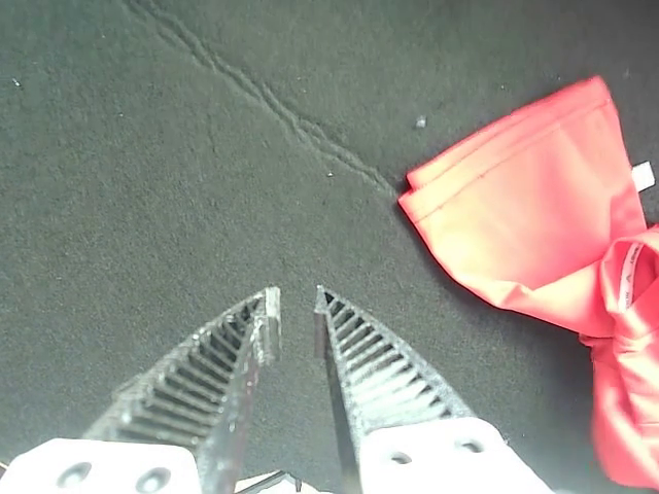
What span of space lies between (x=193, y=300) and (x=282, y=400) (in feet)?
0.320

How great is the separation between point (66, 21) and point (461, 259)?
363 millimetres

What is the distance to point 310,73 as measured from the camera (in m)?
0.353

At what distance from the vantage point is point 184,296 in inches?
13.62

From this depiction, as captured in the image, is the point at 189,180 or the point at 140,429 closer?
the point at 140,429

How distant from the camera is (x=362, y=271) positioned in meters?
0.334

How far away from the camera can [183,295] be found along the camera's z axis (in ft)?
1.137

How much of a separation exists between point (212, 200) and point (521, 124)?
22.3cm

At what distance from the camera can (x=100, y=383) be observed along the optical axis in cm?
35.6

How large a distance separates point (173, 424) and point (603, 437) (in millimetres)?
296

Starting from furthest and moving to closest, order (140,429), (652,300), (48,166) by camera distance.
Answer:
1. (48,166)
2. (652,300)
3. (140,429)

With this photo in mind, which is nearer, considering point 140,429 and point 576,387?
point 140,429

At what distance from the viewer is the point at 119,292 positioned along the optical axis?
35.8 cm

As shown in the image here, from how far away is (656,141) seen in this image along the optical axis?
296 mm

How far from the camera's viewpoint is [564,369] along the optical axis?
1.013ft

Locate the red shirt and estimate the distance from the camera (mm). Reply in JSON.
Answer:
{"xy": [536, 206], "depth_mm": 308}

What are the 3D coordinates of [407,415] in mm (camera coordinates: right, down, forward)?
(17, 32, 87)

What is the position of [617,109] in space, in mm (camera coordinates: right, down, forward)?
(194, -85, 304)
